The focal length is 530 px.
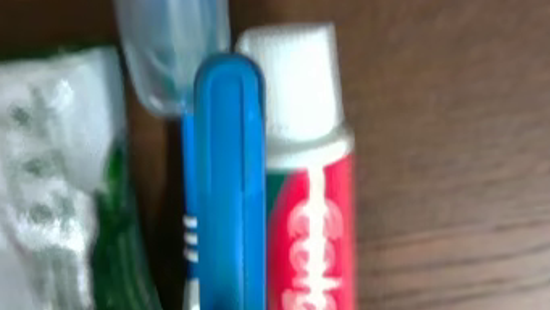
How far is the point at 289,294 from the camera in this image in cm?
10.0

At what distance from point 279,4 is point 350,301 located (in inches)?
2.42

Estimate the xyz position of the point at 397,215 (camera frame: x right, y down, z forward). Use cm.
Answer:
(2.7, 1.4, 11.9)

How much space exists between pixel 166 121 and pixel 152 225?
0.02 m

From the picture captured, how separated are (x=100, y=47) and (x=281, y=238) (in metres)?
0.05

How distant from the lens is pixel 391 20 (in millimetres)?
108

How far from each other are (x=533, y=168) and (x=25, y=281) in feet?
0.35

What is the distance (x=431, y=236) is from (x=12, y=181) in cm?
8.8

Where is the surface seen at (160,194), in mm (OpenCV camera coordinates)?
(-26, 9, 115)

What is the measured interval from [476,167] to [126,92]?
7.7 cm

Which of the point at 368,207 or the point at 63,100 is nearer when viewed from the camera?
the point at 63,100

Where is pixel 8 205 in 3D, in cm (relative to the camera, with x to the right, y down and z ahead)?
(-4.4, 0.8, 8.4)

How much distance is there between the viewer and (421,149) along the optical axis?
0.378 feet

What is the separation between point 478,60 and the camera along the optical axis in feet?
0.36

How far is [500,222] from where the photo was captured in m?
0.12

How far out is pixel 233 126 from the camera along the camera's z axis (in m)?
0.08

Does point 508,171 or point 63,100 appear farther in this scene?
point 508,171

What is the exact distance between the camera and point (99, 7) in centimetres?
10.6

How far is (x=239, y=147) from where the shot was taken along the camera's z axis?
7.6 centimetres

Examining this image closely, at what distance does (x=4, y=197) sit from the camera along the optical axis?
8.3 cm

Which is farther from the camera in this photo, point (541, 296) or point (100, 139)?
point (541, 296)
